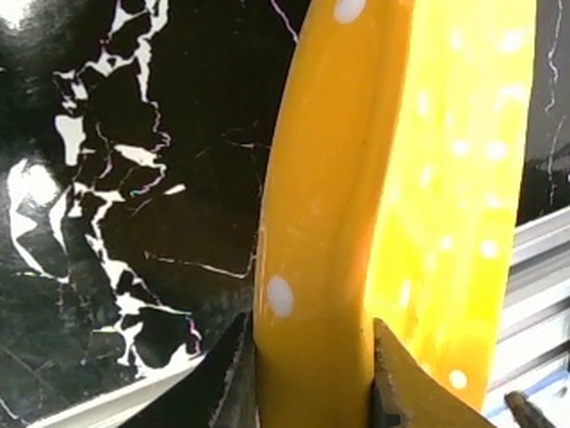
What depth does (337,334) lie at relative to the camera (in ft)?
0.369

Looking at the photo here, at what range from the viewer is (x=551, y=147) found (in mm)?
297

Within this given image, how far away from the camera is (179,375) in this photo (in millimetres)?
243

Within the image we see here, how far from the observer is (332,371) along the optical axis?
11.5 cm

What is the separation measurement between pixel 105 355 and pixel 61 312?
0.074ft

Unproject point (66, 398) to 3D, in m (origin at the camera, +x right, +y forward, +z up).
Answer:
(-0.070, 0.224, -0.059)

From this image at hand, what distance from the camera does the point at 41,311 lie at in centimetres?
21.0

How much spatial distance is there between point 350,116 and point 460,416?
0.049 meters

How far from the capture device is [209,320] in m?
0.241

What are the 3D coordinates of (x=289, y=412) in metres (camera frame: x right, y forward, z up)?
(0.001, 0.123, -0.035)

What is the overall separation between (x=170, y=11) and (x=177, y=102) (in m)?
0.026

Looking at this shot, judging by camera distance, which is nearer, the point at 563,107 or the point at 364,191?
the point at 364,191

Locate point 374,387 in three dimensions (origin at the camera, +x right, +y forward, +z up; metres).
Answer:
(0.014, 0.105, -0.027)

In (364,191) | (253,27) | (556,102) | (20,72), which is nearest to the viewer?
(364,191)

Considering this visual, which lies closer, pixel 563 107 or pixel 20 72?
pixel 20 72

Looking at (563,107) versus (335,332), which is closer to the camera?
(335,332)

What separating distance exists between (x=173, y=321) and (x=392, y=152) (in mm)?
146

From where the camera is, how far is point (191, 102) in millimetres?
209

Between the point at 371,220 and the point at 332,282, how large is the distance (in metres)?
0.012

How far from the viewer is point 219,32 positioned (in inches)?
8.10

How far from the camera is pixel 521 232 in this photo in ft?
1.017

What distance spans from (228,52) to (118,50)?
3.3cm

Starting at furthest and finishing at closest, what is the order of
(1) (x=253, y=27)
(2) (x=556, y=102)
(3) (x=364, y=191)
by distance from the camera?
1. (2) (x=556, y=102)
2. (1) (x=253, y=27)
3. (3) (x=364, y=191)
